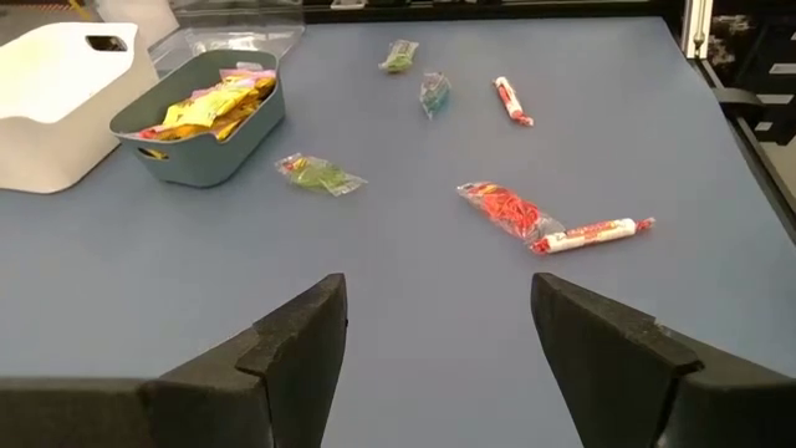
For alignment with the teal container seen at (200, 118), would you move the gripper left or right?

left

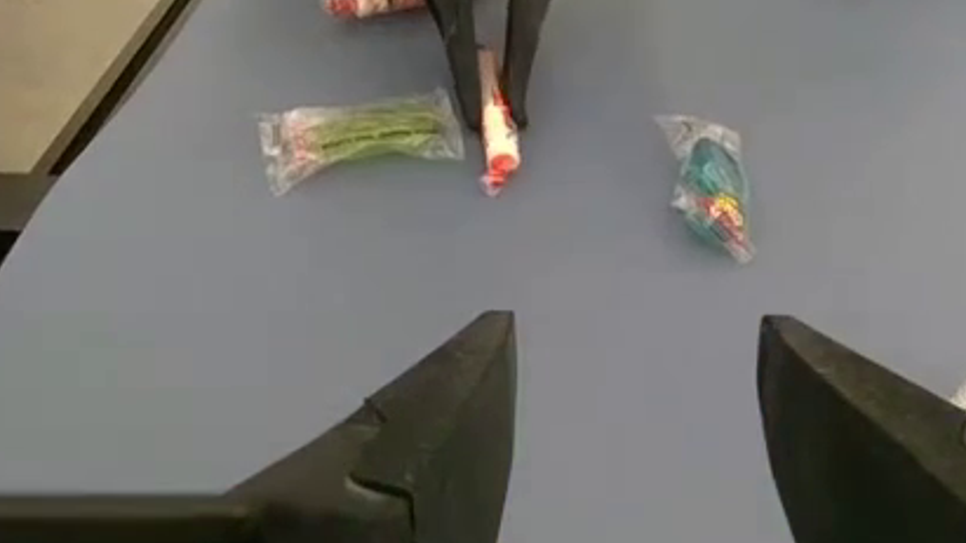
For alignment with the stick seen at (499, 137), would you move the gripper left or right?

left

